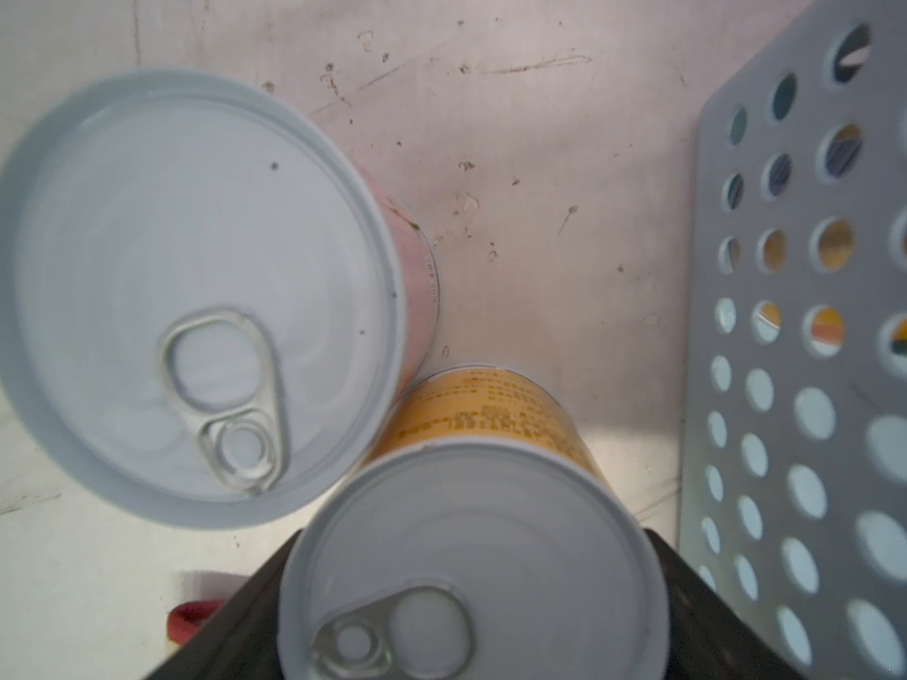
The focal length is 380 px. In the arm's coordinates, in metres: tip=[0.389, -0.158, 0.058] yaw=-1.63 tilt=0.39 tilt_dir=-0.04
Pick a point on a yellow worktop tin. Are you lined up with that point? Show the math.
Yellow worktop tin: pixel (474, 559)
Where the gripper would land: (479, 551)
Gap right in the image ≈ -0.001 m
Gap up in the image ≈ 0.011 m (measured in the arm's xy plane; from this camera angle, the point appears below the landing spot)
Image right, in the arm's axes = (cos(yaw), sin(yaw)) = (cos(-1.63), sin(-1.63)) = (-0.059, -0.998)
Image up, in the arm's axes = (-sin(yaw), cos(yaw)) = (0.998, -0.059)
Move = gap right × image right + gap up × image up = -0.001 × (-0.059, -0.998) + 0.011 × (0.998, -0.059) = (0.011, 0.000) m
New position = tip + move = (0.389, -0.158) + (0.011, 0.000) = (0.400, -0.158) m
Distance to move = √(0.011² + 0.000²) = 0.011 m
Lined up (within 0.02 m)? 0.011 < 0.02, so yes
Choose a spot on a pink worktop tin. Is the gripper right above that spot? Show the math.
Pink worktop tin: pixel (191, 294)
Where the gripper would land: (479, 551)
Gap right in the image ≈ -0.051 m
Gap up in the image ≈ 0.059 m
Image right, in the arm's axes = (cos(yaw), sin(yaw)) = (cos(-1.63), sin(-1.63)) = (-0.059, -0.998)
Image up, in the arm's axes = (-sin(yaw), cos(yaw)) = (0.998, -0.059)
Move = gap right × image right + gap up × image up = -0.051 × (-0.059, -0.998) + 0.059 × (0.998, -0.059) = (0.062, 0.047) m
New position = tip + move = (0.389, -0.158) + (0.062, 0.047) = (0.451, -0.111) m
Distance to move = √(0.062² + 0.047²) = 0.078 m
Lined up (within 0.02 m)? 0.078 ≥ 0.02, so no
